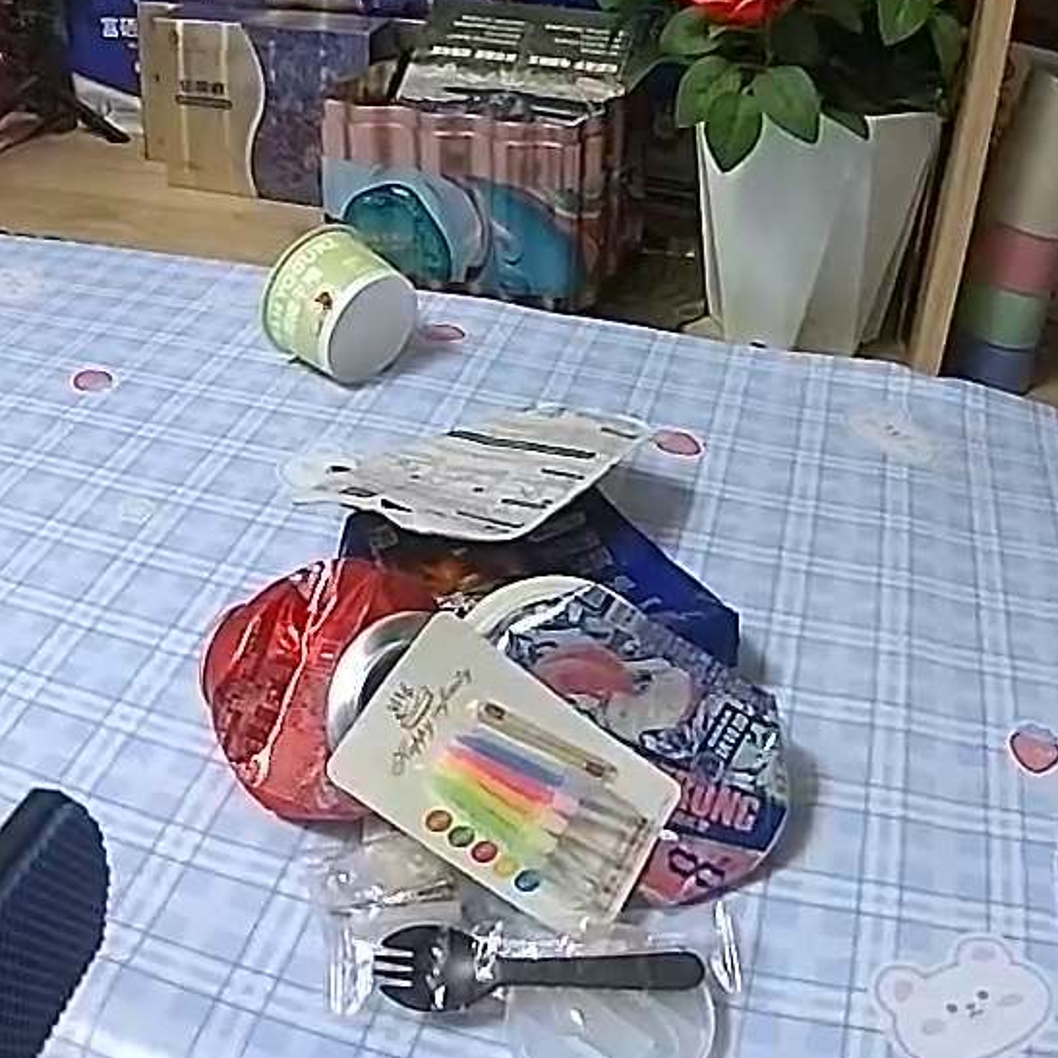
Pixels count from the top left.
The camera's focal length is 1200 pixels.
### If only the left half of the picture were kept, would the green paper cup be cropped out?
no

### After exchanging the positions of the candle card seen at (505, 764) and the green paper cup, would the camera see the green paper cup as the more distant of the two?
no

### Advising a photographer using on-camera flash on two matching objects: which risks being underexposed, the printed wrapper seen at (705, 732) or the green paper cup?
the green paper cup

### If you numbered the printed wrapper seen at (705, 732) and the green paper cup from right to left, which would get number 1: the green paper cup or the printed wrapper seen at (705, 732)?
the printed wrapper

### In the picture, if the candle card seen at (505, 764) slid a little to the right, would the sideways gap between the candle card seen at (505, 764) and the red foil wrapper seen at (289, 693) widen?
yes

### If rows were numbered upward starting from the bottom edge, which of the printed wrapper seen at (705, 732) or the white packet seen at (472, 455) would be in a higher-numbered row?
the white packet

